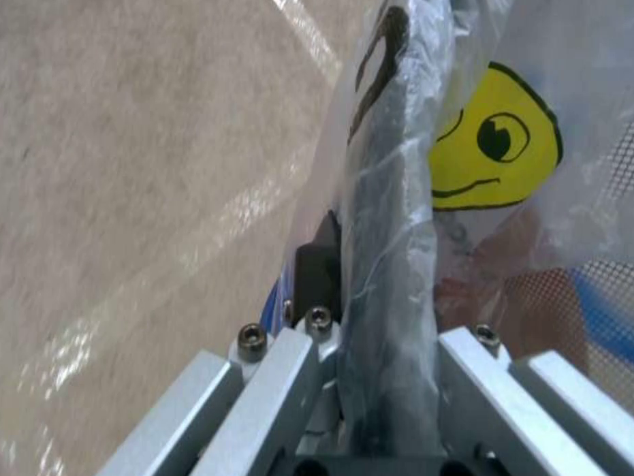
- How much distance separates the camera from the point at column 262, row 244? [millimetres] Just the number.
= 479
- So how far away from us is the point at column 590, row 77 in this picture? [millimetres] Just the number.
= 133
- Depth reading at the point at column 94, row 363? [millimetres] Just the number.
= 390
